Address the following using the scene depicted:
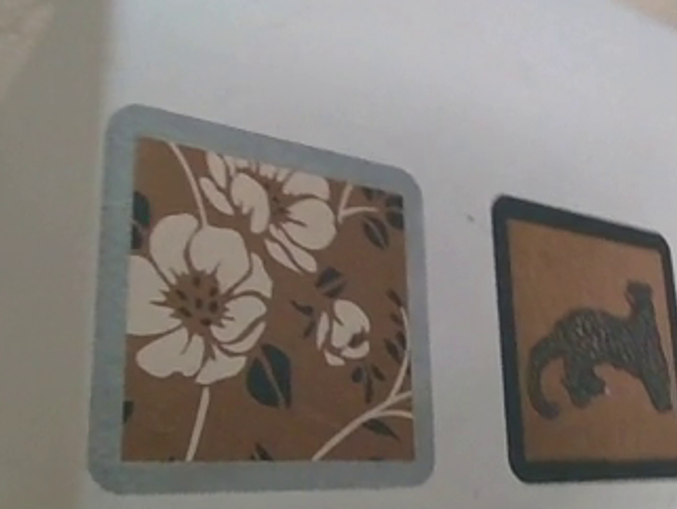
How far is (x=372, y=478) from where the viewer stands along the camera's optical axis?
9.2 centimetres

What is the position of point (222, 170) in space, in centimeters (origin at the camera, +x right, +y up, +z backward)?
(-1.3, 0.9, -9.4)

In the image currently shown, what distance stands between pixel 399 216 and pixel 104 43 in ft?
0.128

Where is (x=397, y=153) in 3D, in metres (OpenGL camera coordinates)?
(0.008, 0.013, -0.107)

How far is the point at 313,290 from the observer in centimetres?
9.5

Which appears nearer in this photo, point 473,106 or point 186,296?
point 186,296

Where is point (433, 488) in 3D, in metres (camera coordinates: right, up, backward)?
(0.011, -0.028, -0.095)

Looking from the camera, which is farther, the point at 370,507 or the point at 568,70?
the point at 568,70

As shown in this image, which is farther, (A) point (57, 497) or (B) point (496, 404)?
(B) point (496, 404)

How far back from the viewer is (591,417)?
11.2 cm

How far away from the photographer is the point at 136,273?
0.281ft

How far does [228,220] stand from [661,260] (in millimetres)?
74

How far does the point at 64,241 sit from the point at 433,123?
49 mm

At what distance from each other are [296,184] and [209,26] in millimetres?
21

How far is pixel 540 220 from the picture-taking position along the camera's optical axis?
11.7 centimetres

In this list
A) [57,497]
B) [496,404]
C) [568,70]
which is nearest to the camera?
[57,497]

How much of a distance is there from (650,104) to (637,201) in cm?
2.1

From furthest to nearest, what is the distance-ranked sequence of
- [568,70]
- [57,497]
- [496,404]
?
[568,70]
[496,404]
[57,497]

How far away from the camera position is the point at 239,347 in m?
0.089

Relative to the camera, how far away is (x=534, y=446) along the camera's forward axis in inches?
4.13

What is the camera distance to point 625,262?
124mm

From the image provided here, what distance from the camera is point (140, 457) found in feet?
0.264
